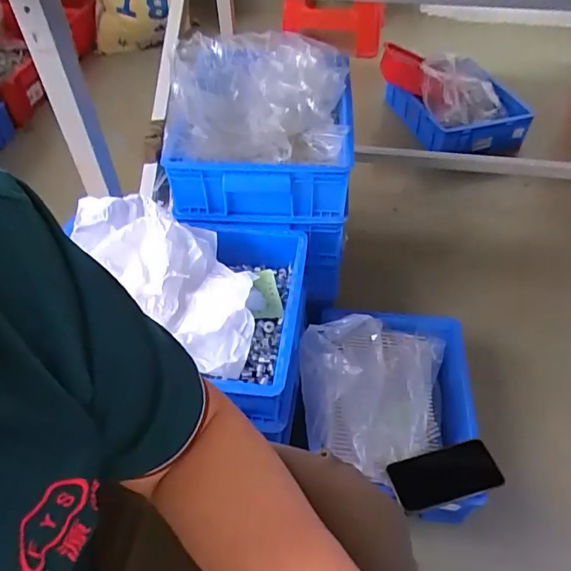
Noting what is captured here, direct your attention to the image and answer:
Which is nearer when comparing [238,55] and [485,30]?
[238,55]

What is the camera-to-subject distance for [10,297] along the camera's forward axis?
0.20m

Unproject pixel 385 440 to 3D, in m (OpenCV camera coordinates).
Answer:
(0.154, 0.239, 0.748)

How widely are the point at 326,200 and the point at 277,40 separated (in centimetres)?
33.9

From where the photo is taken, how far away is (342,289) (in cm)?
149.0

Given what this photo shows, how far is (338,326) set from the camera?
0.70 metres

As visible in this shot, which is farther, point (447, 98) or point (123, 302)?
point (447, 98)

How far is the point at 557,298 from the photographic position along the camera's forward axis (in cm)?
134.2

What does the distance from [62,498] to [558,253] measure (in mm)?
1369

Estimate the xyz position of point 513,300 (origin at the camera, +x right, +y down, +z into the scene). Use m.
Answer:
(0.650, 0.044, 1.378)

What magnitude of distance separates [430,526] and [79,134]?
0.89 metres

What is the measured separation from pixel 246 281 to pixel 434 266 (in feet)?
2.81

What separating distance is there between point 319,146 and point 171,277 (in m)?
0.32

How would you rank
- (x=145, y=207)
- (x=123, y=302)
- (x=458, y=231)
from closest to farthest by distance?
(x=123, y=302) < (x=145, y=207) < (x=458, y=231)

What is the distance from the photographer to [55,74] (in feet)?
1.98

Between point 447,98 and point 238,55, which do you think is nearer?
point 238,55

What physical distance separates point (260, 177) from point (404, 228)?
2.312 feet

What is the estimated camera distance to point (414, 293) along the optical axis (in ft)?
4.78

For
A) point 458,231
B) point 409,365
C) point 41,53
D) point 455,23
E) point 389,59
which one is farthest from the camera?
point 455,23

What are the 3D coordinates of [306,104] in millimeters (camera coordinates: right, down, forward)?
(37, -312, 830)

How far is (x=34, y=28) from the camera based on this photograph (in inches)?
22.18

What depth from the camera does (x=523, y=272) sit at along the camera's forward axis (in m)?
1.33

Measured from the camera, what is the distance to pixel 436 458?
0.72 metres
